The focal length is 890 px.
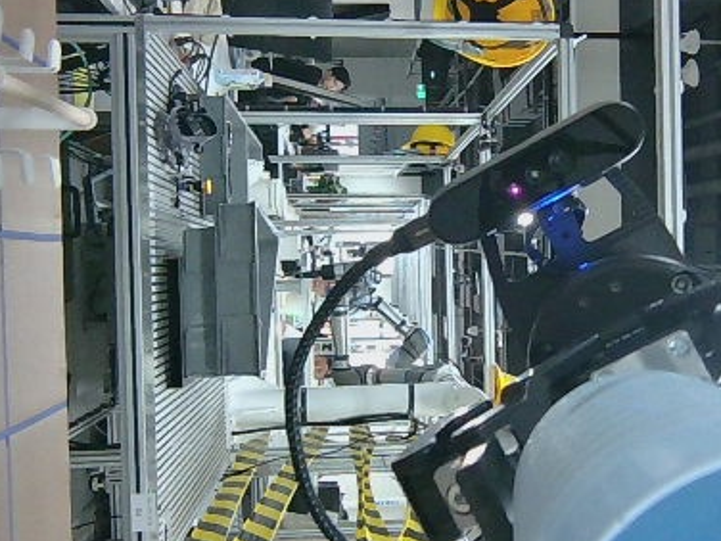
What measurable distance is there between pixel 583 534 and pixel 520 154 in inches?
9.01

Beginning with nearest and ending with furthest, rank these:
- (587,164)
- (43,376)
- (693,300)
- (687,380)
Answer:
1. (687,380)
2. (693,300)
3. (587,164)
4. (43,376)

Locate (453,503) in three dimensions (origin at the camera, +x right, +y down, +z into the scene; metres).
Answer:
(0.028, 0.070, 0.265)

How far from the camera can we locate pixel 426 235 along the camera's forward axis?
354 mm

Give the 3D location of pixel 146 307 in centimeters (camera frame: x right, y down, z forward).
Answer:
(-44.4, 7.9, 191.8)

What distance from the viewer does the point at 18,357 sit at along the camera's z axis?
3.784ft

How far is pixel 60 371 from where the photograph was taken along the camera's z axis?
131.6cm

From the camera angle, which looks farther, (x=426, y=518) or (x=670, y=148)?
(x=670, y=148)

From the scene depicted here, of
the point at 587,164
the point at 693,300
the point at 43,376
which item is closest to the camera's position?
the point at 693,300

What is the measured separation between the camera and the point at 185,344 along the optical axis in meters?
2.071

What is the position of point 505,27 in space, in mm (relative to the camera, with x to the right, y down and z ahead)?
(308, -517, 1883)

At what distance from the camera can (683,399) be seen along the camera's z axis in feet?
0.545

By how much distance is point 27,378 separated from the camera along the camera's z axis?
1.181m

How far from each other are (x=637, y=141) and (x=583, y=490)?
21.5cm

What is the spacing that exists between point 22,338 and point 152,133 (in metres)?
0.908

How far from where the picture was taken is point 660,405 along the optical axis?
0.165 metres

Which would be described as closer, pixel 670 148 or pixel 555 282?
pixel 555 282

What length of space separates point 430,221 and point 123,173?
5.381 feet

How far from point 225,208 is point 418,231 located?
5.821 ft

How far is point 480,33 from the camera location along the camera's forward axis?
1.871 m

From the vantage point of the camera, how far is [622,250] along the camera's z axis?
312mm

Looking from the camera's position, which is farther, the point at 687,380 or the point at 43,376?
the point at 43,376

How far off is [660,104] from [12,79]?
37.83 inches
